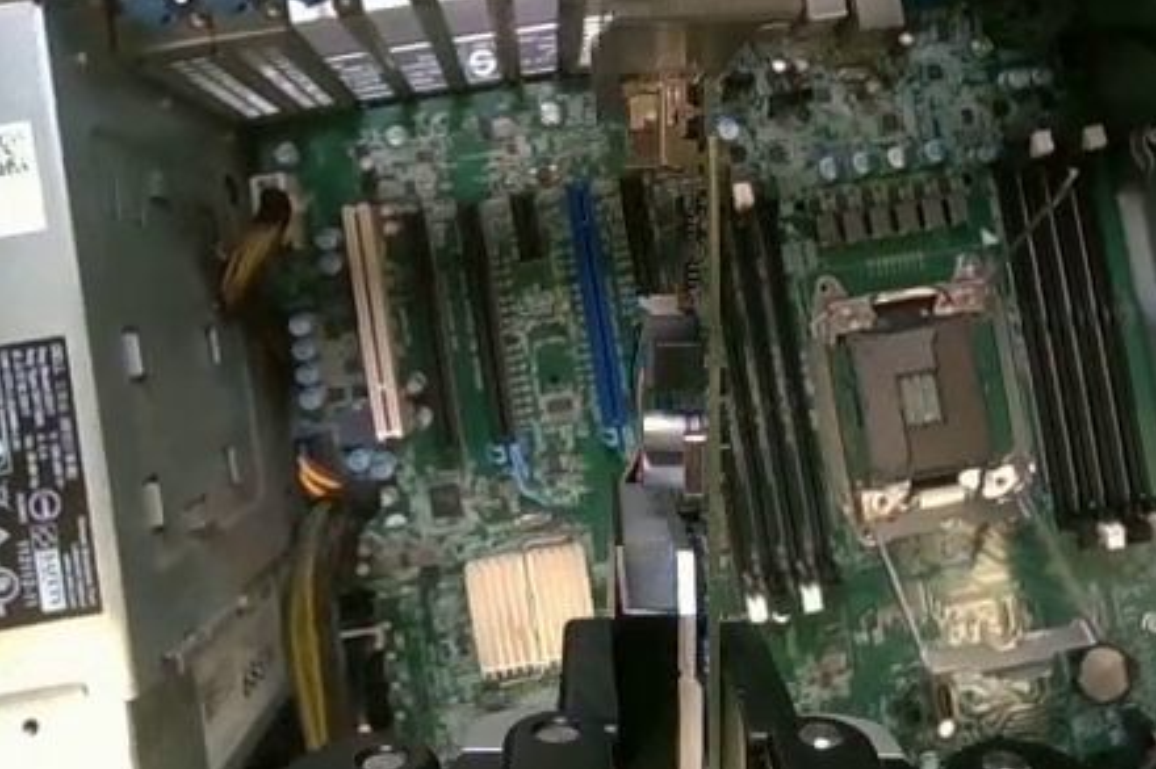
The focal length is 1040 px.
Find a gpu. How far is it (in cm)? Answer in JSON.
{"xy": [650, 565], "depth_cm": 12.9}
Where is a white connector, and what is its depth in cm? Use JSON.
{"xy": [369, 324], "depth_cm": 37.4}
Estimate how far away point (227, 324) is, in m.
0.34
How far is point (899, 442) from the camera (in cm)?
38.6
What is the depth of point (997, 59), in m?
0.40
